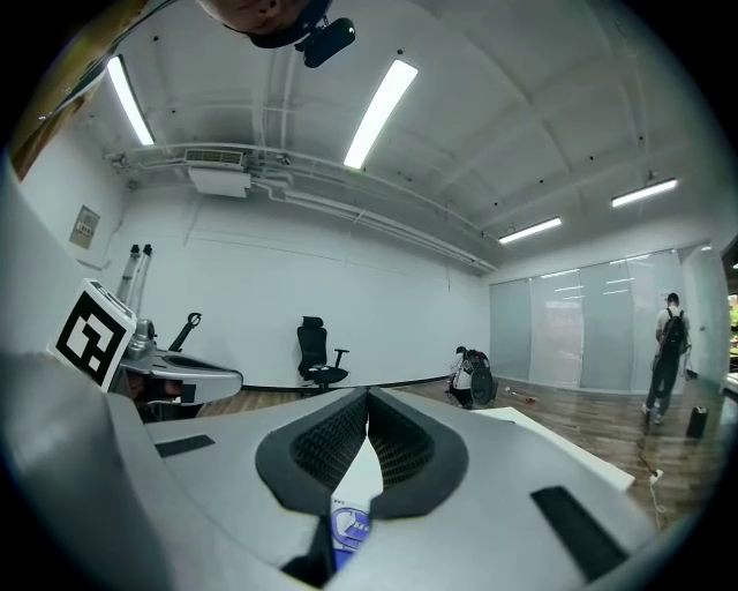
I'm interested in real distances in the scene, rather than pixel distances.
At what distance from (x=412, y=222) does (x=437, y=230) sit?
0.66 meters

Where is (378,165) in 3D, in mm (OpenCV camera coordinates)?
(144, -2240, 2452)

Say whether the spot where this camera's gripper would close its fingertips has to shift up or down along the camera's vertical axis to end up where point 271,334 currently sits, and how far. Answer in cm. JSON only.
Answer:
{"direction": "down", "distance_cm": 41.1}

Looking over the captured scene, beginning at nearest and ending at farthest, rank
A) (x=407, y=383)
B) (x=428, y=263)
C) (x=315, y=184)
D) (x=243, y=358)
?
(x=243, y=358) < (x=315, y=184) < (x=407, y=383) < (x=428, y=263)

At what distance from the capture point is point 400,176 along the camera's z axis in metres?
2.65

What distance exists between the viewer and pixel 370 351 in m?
2.77

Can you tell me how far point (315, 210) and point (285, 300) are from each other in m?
1.54

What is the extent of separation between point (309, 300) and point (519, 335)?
4.38 meters

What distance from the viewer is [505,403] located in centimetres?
205.1

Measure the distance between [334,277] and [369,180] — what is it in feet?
5.46

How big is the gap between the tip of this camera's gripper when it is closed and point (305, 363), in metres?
2.18

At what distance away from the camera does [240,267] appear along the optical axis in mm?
2093

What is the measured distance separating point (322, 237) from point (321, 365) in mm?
1947

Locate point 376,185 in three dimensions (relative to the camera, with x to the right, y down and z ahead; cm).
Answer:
(10.3, -186.0, 249.4)

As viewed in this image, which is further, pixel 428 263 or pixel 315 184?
pixel 428 263

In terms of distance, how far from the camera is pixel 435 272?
3.53m

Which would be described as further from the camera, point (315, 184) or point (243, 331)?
point (315, 184)

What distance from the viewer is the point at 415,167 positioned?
243.4cm

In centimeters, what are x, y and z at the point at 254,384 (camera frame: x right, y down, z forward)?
(-161.2, 117.2, 201.6)

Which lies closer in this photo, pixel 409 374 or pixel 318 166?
pixel 318 166

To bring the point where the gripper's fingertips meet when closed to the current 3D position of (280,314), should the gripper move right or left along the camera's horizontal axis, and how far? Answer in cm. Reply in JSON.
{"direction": "left", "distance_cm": 124.6}

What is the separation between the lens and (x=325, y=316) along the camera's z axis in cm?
253.4

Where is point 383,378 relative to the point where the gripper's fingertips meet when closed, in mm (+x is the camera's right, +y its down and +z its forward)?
(234, 1267, 2709)

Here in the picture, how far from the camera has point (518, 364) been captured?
3071 mm

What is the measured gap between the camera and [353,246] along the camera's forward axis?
2.83 m

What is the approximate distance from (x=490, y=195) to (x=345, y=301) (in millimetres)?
3459

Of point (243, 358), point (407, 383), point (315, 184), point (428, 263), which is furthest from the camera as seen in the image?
point (428, 263)
